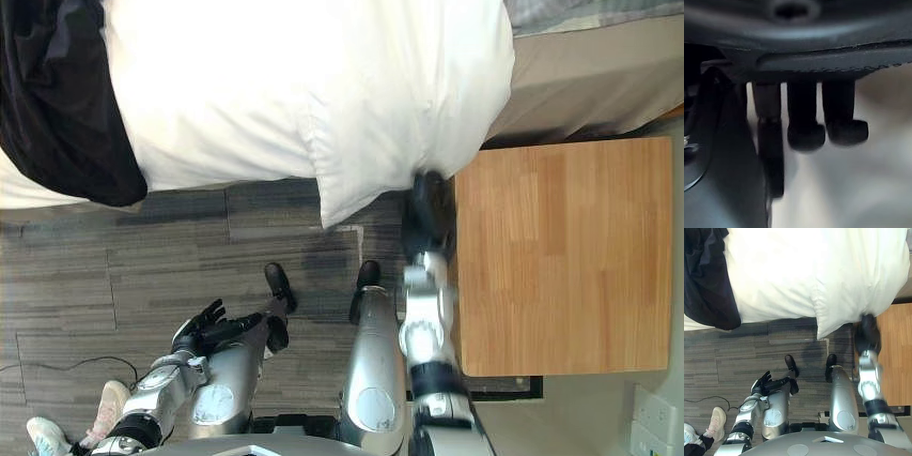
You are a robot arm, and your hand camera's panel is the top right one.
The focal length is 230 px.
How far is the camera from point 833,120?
5.18 inches

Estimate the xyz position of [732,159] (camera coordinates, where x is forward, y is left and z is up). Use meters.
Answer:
(0.066, 0.019, -0.013)

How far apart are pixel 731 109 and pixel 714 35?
0.024 m

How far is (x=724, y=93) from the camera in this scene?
0.067 m

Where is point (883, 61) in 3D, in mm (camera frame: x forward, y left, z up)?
(73, -25, 16)

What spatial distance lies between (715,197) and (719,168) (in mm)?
10

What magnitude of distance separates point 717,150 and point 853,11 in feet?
0.152

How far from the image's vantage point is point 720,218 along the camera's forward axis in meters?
0.070

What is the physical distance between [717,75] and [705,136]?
0.021 metres

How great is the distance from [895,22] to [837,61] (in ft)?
0.068

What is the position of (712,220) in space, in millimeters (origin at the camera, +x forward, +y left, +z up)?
(68, 26, -33)

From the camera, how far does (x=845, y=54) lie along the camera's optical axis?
0.222 feet

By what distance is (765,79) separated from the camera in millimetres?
91

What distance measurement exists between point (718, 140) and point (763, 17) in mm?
33

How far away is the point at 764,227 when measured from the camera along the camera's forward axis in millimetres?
93

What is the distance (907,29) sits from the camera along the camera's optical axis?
5.8 cm

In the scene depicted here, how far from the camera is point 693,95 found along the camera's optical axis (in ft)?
0.201

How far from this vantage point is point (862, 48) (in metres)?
0.066
